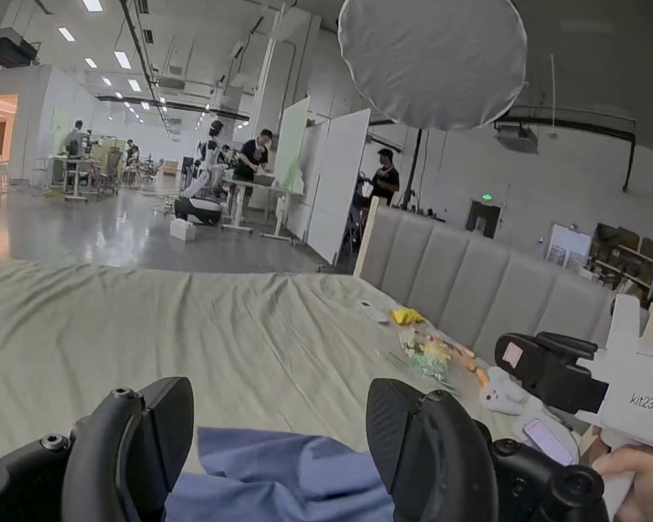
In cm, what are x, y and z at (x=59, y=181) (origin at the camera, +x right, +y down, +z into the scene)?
(-572.1, -178.3, 383.5)

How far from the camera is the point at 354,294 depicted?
1.081 metres

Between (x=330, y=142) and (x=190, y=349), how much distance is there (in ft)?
10.924

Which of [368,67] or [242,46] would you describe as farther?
[242,46]

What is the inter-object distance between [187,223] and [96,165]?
3.537 m

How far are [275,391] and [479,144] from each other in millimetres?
8465

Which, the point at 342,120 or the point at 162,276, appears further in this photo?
the point at 342,120

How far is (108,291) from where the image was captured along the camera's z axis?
1.944 ft

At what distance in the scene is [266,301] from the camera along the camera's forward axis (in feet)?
2.727

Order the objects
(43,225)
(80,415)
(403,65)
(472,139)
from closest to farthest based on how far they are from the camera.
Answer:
(80,415) → (403,65) → (43,225) → (472,139)

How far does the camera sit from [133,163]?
5115 millimetres

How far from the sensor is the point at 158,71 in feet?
17.713

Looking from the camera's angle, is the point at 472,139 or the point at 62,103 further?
the point at 472,139

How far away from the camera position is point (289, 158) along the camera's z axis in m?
4.005

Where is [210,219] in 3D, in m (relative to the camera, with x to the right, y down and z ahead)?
(-1.662, -0.609, 3.680)

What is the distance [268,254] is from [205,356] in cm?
267.3

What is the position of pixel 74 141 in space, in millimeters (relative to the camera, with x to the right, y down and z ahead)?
(-4829, -2428, 3461)

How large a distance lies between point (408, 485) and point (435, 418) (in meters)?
0.026

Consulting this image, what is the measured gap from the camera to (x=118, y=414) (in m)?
0.056

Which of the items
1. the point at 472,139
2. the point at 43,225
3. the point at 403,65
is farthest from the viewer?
the point at 472,139

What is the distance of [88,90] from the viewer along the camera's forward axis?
167.93 inches

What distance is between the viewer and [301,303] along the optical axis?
881mm

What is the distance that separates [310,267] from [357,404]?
2.521m
